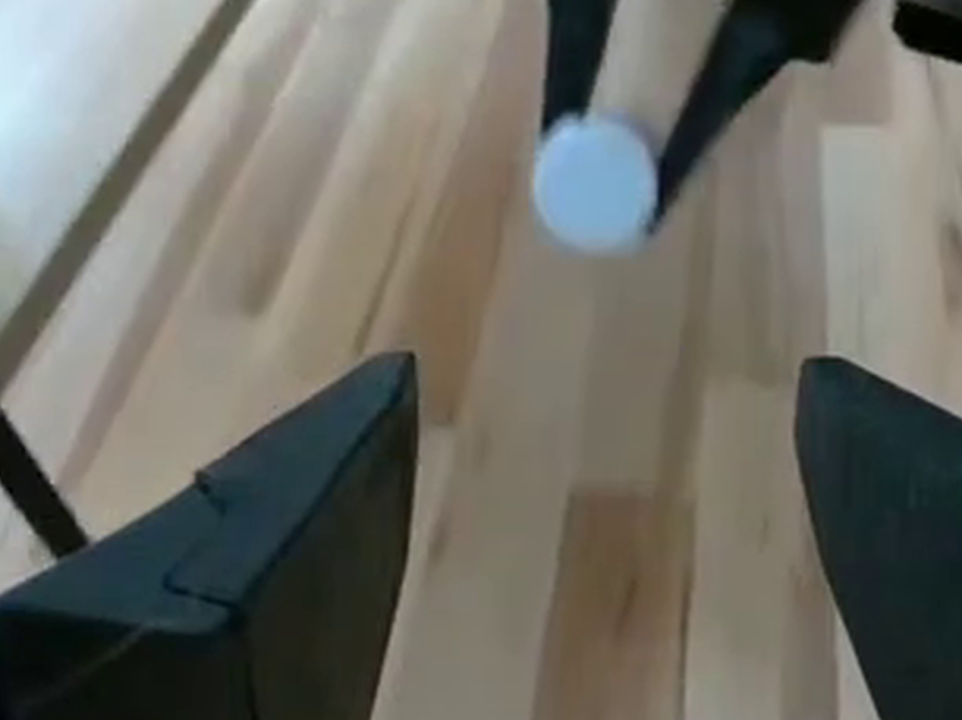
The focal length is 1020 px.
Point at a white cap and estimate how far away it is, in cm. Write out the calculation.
Position in the image: (595, 158)
Edge pixels: (594, 117), (594, 253)
Span in pixels = 253 - 117 = 136 px
Physical span: about 3.5 cm
Depth = focal length * physical span / span in pixels = 1020 * 3.5 / 136 = 26.2 cm
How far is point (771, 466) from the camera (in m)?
0.346
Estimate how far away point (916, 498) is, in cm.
8.1
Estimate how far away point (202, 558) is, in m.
0.063
